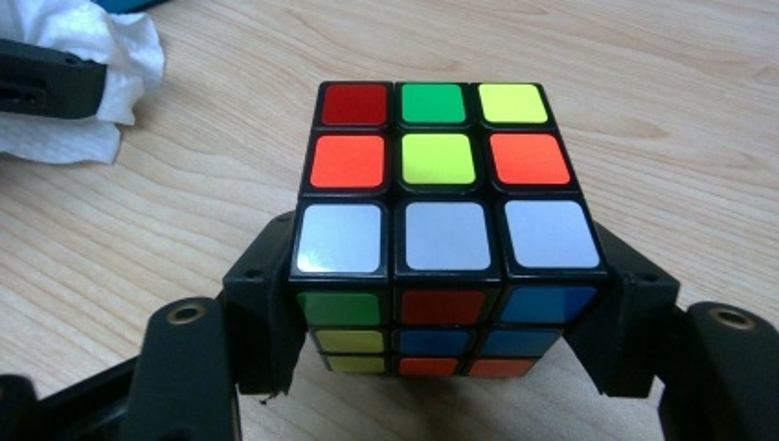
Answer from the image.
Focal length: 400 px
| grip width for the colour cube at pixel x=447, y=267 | 55 millimeters |
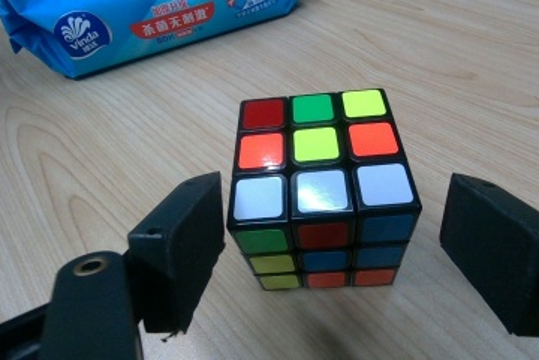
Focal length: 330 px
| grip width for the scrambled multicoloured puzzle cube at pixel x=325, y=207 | 47 millimeters |
